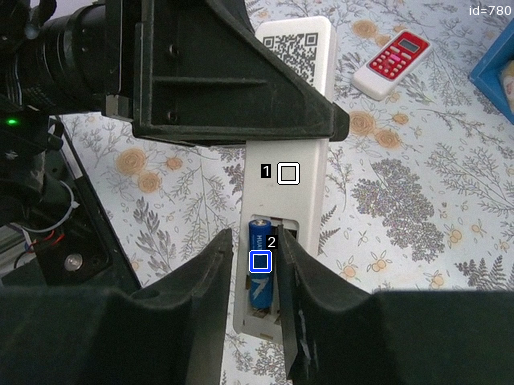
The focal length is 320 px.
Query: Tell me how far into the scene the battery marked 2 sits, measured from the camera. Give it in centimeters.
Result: 14.3 cm or so.
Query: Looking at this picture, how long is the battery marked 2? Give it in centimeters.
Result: It's about 4.5 cm long.
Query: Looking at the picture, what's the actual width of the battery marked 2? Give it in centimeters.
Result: I'd put it at 1.0 cm.
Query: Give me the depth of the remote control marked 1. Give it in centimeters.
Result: About 13.8 cm from the camera.
